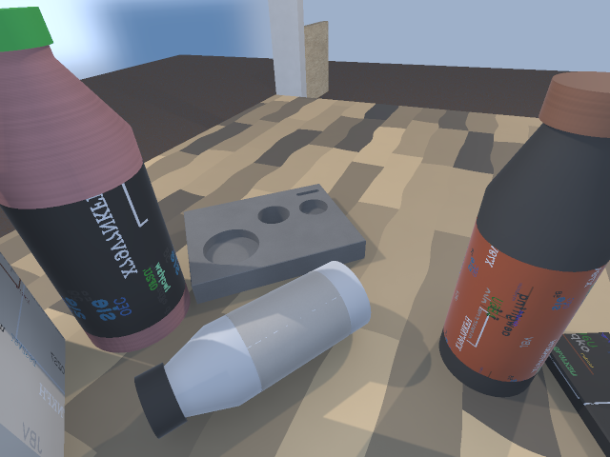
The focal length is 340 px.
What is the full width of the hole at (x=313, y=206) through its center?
2.6 centimeters.

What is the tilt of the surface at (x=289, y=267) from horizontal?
90 deg.

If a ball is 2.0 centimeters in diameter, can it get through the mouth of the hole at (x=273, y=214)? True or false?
True.

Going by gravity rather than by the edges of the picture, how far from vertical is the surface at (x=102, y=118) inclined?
30 deg.

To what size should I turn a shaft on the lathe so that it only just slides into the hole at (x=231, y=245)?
4.3 centimeters.

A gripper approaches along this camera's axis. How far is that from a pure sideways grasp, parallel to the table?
36 deg.

